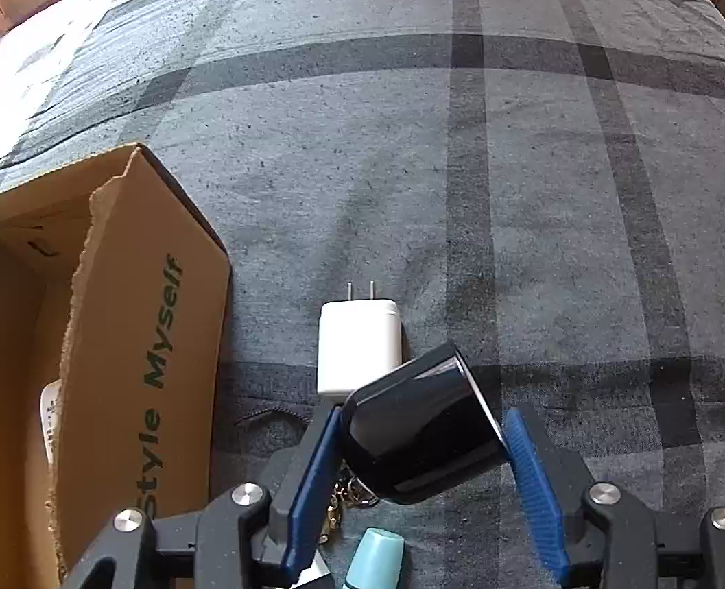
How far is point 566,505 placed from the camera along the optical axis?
0.068m

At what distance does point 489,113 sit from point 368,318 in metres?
0.183

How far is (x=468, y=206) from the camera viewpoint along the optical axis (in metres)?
0.252

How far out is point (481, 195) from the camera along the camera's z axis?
254mm

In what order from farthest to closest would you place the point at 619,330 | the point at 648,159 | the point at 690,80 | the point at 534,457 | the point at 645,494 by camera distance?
the point at 690,80 > the point at 648,159 > the point at 619,330 > the point at 645,494 > the point at 534,457

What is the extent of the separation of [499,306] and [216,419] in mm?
175

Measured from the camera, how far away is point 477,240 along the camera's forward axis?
24.2 centimetres

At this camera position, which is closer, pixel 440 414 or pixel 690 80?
pixel 440 414

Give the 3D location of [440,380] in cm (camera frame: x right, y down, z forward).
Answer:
(1.9, 2.1, 10.1)

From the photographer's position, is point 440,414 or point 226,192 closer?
point 440,414

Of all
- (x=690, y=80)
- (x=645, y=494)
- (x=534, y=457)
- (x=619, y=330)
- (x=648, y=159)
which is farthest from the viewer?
(x=690, y=80)

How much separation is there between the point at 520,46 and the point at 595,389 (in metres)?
0.297

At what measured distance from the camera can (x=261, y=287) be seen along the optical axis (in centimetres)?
25.7

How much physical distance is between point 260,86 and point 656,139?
0.333m

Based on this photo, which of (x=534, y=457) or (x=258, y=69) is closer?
(x=534, y=457)

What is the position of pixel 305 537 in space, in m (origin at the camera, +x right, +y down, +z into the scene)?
(-0.013, 0.048, 0.074)

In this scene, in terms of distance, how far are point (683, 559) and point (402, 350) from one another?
0.182 m

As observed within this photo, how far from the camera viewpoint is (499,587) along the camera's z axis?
0.167m

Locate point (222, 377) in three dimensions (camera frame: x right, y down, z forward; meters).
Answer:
(-0.084, 0.048, 0.239)

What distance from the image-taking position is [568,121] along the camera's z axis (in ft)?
0.878

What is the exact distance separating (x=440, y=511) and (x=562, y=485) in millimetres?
133

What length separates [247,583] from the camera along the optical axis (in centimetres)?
5.6

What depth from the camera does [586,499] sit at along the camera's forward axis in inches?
2.71
